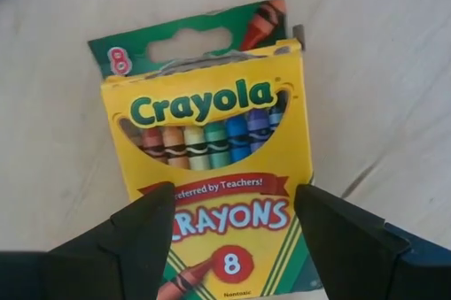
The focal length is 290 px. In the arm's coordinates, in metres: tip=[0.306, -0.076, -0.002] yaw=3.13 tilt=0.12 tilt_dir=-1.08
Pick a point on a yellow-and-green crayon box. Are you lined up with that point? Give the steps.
Yellow-and-green crayon box: pixel (218, 142)
Spot straight below the gripper: (236, 197)
Error right in the image ≈ -0.007 m
Error up in the image ≈ 0.023 m
Image right, in the arm's axes = (cos(yaw), sin(yaw)) = (cos(3.13), sin(3.13)) = (-1.000, 0.012)
Image up, in the arm's axes = (-sin(yaw), cos(yaw)) = (-0.012, -1.000)
Move = error right × image right + error up × image up = -0.007 × (-1.000, 0.012) + 0.023 × (-0.012, -1.000) = (0.007, -0.023) m
New position = tip + move = (0.306, -0.076) + (0.007, -0.023) = (0.313, -0.099) m
Length of the move = √(0.007² + (-0.023)²) = 0.024 m
Lined up (within 0.02 m)? 0.024 ≥ 0.02, so no
